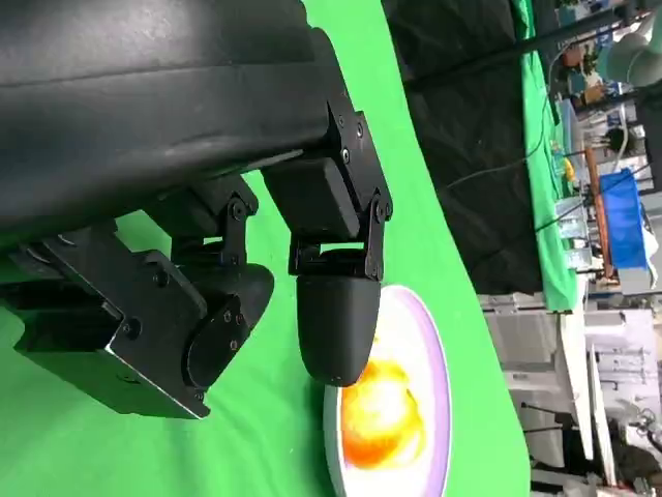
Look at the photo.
1. Which has the lower depth value, pixel (77, 413) or pixel (574, 243)? Reply in plain English.
It's pixel (77, 413).
2. Which has the lower depth value, pixel (560, 340) or pixel (451, 28)? Reply in plain English.
It's pixel (451, 28).
3. Which has the lower depth value, pixel (626, 366) or pixel (523, 206)? Reply in plain English.
It's pixel (523, 206).
4. What's the distance from my viewpoint to pixel (645, 333) in mm? Reply in plain English.
Estimated at 5254 millimeters.
5. Checking: how far is pixel (574, 243) from pixel (451, 28) in mm? Reply in plain English.
roughly 600 millimeters
6. Give an estimate of the distance between pixel (77, 413) and pixel (523, 206). Give it in mm. Reply in plain English.
965 millimeters
